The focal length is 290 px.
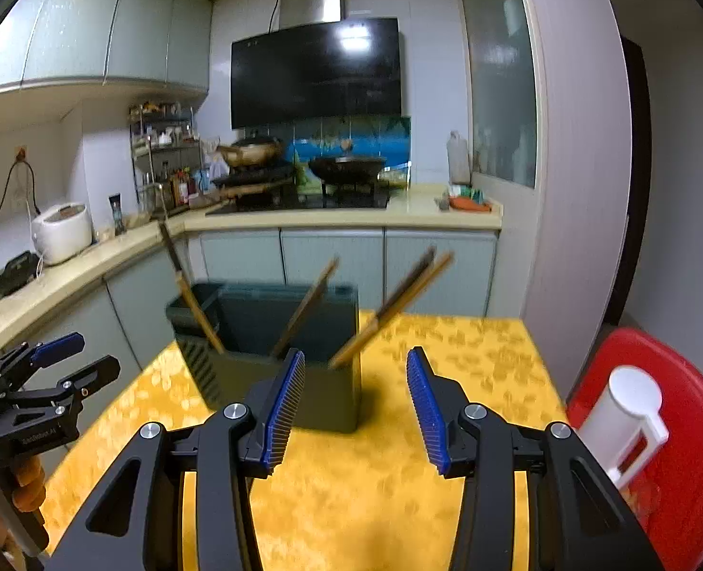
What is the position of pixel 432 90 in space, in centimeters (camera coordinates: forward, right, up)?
(116.2, 38.8, 94.6)

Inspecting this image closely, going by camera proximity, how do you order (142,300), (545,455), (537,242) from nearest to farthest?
(545,455), (537,242), (142,300)

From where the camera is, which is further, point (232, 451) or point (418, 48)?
point (418, 48)

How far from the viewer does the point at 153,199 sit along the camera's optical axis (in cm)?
113.8

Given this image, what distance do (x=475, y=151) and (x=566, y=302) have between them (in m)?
0.861

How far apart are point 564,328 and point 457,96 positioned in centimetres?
115.1

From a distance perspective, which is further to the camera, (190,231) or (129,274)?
(190,231)

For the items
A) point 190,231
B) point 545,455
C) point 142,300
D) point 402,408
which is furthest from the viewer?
point 190,231

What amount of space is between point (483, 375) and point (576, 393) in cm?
45.6

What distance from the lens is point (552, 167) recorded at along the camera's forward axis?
0.530 meters

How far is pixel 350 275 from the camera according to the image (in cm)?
103.2

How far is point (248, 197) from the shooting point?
115.3 centimetres

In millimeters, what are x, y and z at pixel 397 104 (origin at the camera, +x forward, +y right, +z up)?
(1121, 201, 805)

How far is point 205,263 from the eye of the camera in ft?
3.646

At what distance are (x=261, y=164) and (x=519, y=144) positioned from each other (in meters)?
0.984

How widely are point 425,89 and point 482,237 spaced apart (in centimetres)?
84.2

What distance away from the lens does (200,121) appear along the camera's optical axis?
4.473 feet

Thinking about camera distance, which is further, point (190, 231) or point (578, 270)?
point (190, 231)

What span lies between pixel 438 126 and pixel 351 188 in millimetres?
552

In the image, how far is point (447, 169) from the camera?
4.345 feet

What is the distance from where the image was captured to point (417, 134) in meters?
1.273

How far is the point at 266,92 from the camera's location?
1.157 m

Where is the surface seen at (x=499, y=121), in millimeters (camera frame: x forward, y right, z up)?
(824, 518, 578)
